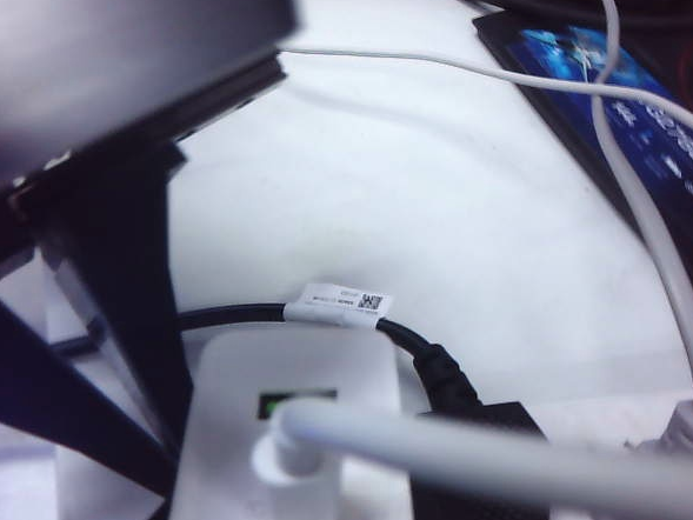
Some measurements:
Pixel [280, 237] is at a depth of 227 millimetres.
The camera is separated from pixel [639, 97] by 249 millimetres.
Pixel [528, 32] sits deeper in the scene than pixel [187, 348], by 85 millimetres.
